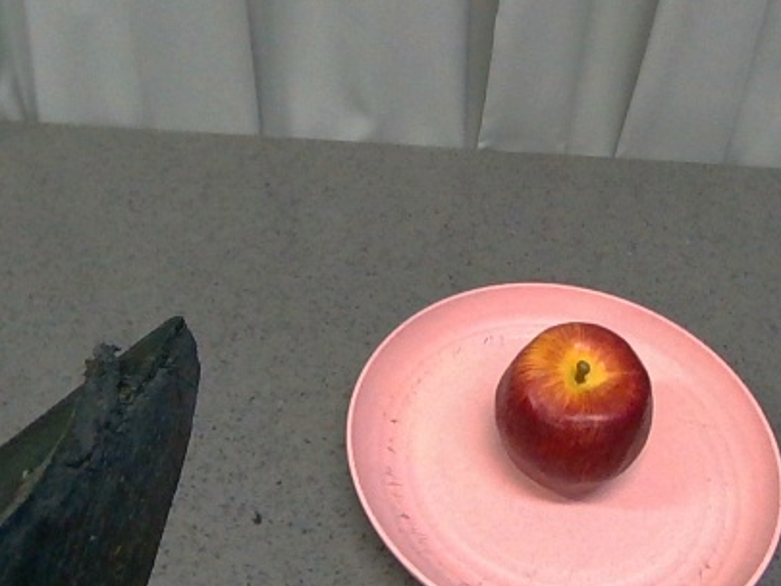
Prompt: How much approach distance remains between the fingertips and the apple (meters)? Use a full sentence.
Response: The fingertips would come level with the apple after a forward move of 0.196 meters.

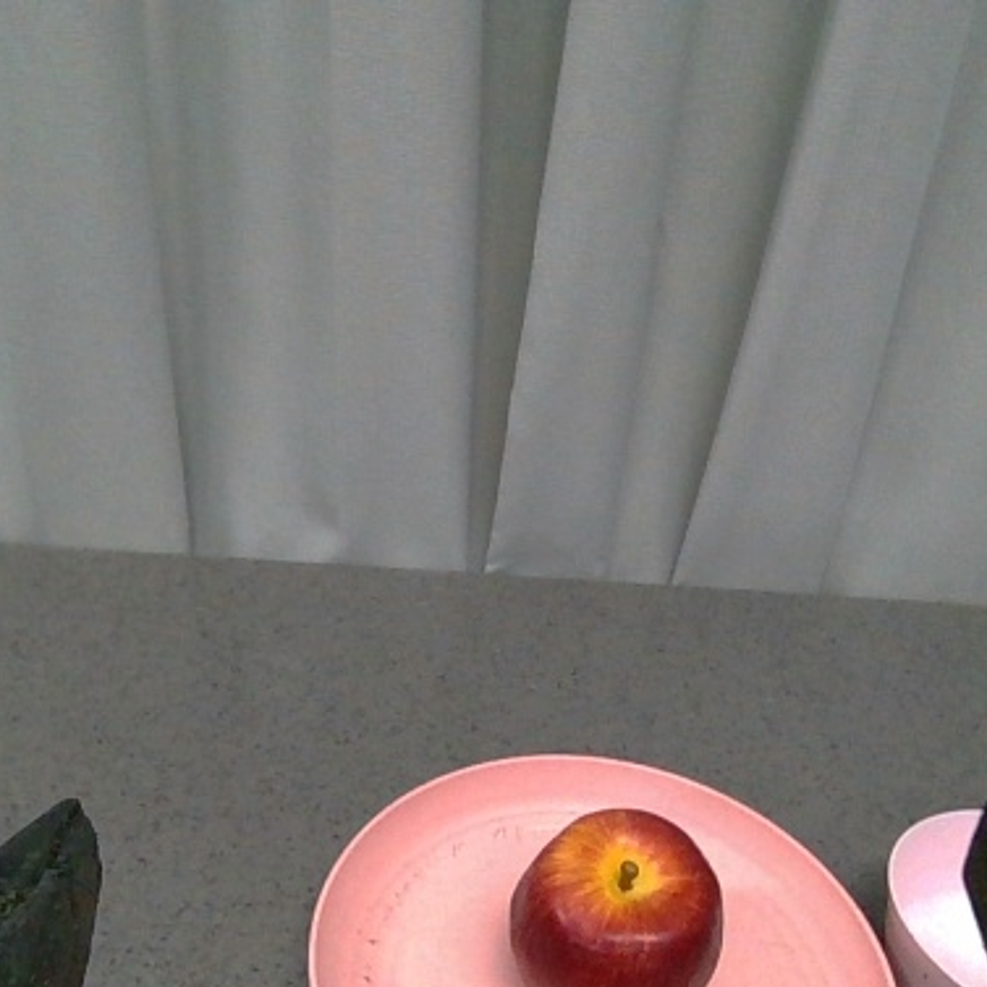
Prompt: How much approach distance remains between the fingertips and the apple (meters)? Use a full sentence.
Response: The fingertips would come level with the apple after a forward move of 0.195 meters.

